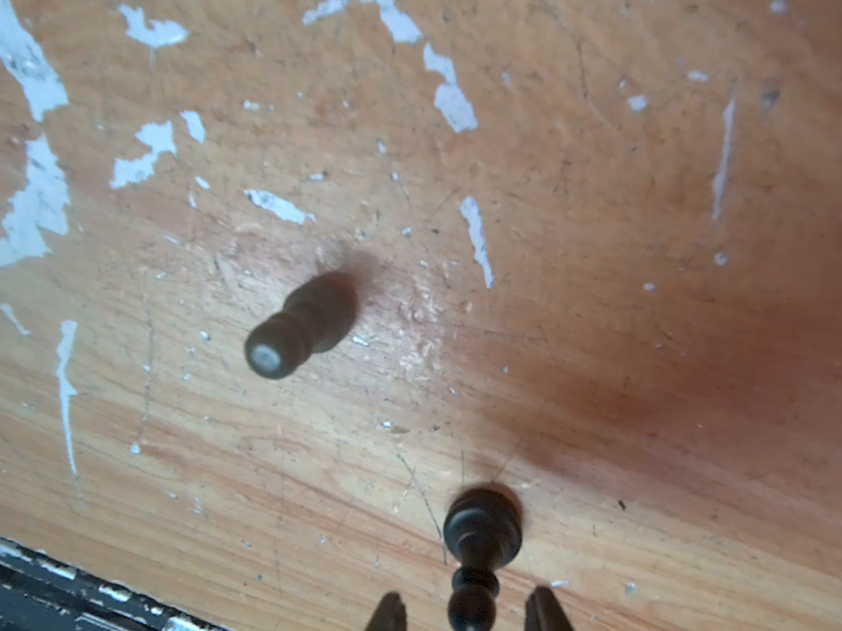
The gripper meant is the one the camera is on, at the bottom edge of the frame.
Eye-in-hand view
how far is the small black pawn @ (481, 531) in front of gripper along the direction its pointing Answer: About 2.7 centimetres.
